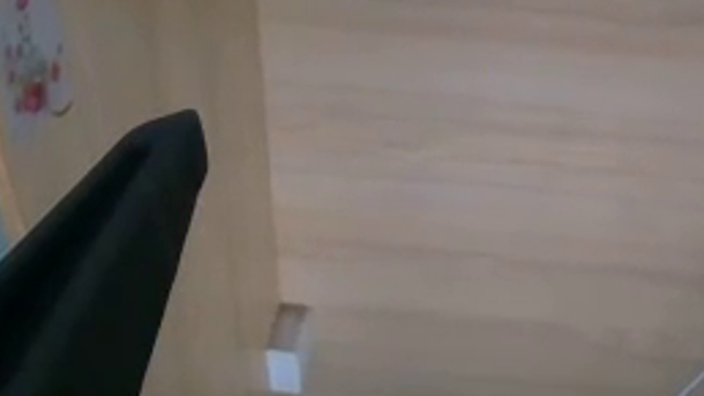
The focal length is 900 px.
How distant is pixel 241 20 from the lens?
858mm

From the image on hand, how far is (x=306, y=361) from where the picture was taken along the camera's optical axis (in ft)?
3.88

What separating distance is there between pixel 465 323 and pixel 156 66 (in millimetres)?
603

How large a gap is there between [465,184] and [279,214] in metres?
0.23

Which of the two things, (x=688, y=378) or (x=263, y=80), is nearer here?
(x=263, y=80)

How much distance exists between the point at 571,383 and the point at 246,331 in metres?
0.45

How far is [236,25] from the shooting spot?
2.792 feet

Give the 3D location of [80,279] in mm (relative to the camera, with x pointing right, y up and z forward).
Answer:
(-28, -9, 101)

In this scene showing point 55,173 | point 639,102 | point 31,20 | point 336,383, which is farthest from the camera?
point 336,383

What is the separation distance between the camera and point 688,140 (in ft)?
3.01

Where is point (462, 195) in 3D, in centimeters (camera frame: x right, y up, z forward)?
(12.7, 0.2, 101.5)

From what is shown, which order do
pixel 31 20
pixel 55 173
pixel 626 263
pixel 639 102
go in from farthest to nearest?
pixel 626 263, pixel 639 102, pixel 55 173, pixel 31 20

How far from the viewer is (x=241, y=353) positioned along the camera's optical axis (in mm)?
1036

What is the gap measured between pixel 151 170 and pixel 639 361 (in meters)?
1.11

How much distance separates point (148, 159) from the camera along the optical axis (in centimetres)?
12.2

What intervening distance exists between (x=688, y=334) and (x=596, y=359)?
125mm

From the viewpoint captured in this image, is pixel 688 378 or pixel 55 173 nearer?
pixel 55 173

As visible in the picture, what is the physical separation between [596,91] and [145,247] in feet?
2.76

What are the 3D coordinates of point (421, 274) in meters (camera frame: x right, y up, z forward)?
(0.088, -0.095, 1.107)

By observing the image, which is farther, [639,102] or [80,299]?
[639,102]

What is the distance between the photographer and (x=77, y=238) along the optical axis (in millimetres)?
108

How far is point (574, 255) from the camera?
1.04 m

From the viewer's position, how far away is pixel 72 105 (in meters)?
0.57
